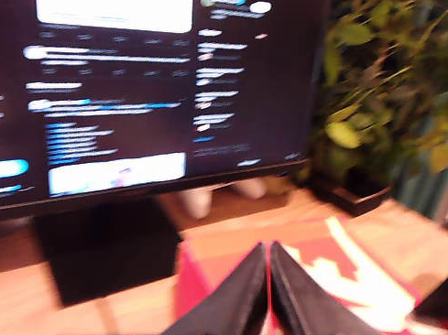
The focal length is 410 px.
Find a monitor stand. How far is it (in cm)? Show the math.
Position in the image: (105, 249)
Endpoints: (50, 261), (176, 229)
Size in the image = √((176 − 50)² + (261 − 229)²) = 130 px
Actual size ≈ 17.2 cm
Depth = focal length × actual size / size in the image = 410 × 17.2 / 130 = 54.2 cm
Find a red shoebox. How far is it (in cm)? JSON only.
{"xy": [335, 261], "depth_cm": 46.3}
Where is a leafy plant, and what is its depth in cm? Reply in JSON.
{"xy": [398, 69], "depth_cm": 71.5}
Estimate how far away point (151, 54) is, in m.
0.443
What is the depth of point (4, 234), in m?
0.556
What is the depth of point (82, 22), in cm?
39.4
